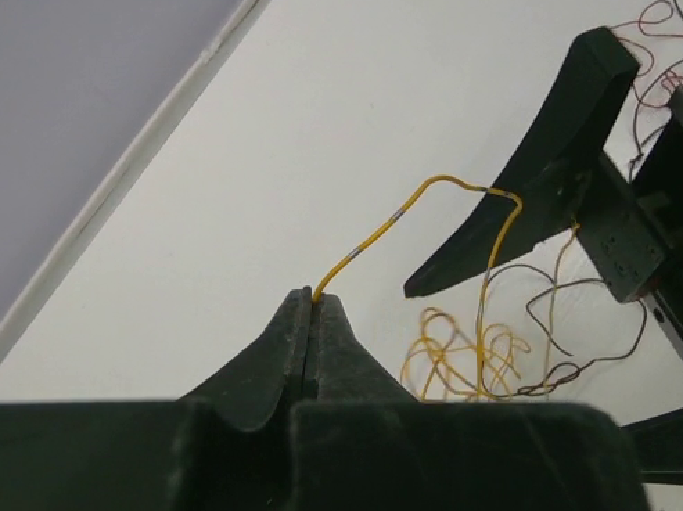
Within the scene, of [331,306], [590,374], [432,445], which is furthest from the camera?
[590,374]

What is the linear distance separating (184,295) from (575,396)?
36.2cm

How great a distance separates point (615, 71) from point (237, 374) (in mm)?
138

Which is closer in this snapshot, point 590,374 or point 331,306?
point 331,306

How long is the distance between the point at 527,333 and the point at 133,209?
0.43 metres

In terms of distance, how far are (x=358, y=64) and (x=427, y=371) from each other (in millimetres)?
307

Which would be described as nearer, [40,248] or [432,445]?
[432,445]

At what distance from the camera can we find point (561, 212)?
21.8 cm

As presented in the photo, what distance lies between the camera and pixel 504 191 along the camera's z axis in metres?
0.20

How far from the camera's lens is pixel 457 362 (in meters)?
0.43

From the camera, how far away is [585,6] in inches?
18.50

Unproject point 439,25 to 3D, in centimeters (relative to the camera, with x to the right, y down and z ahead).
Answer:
(9.5, -22.2, 51.7)

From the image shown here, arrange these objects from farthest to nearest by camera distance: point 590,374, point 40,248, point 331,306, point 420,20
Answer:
point 40,248
point 420,20
point 590,374
point 331,306

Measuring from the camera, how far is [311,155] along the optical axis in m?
0.53

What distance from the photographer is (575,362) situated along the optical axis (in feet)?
1.32

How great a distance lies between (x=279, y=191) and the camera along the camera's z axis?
20.97 inches

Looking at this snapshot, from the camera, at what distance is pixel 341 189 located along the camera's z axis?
50.9cm

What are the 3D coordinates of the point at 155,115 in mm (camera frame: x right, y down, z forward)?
(-217, -163, 624)

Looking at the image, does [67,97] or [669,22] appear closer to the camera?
[669,22]

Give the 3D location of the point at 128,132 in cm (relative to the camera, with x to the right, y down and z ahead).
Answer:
(-24.7, -14.3, 62.0)

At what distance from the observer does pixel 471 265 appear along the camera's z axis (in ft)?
0.74

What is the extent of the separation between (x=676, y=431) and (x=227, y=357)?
16.06 inches

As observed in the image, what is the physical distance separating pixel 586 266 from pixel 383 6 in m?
0.33
